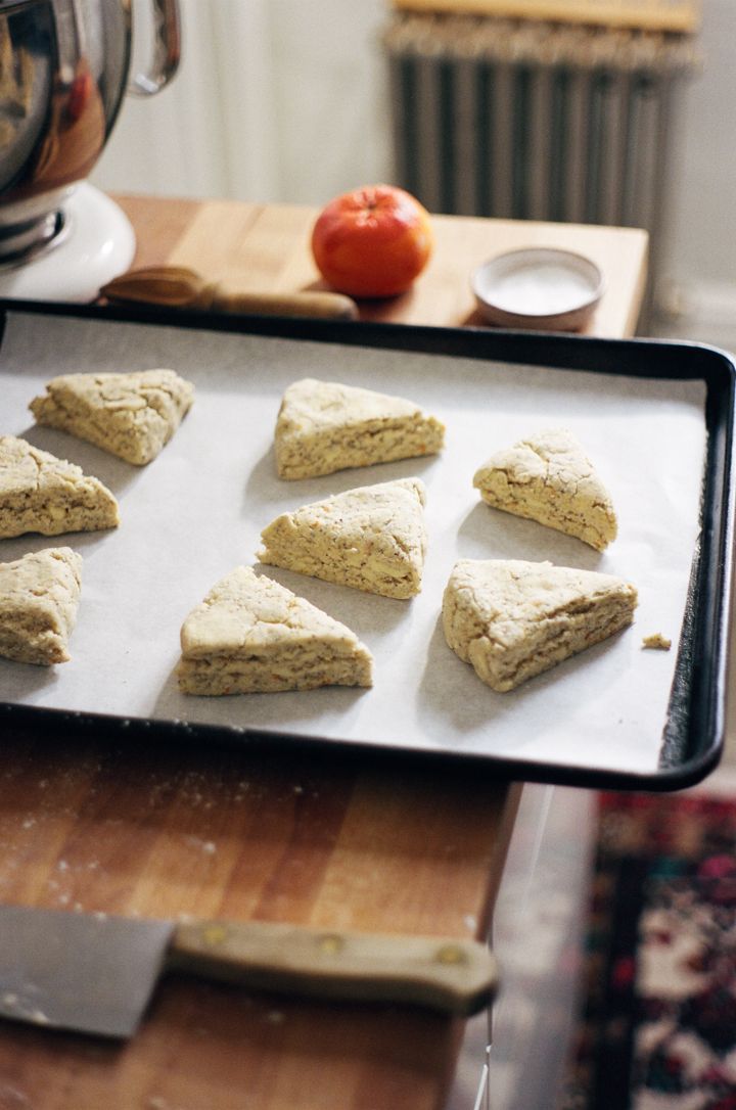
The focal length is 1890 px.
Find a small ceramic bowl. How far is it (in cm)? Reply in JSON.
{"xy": [539, 289], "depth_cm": 116.0}
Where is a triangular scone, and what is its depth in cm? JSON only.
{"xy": [266, 642], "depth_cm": 91.4}
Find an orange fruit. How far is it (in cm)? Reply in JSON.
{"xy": [372, 241], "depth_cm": 114.8}
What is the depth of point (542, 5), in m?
1.537
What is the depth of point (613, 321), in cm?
115.5
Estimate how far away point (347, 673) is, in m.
0.917
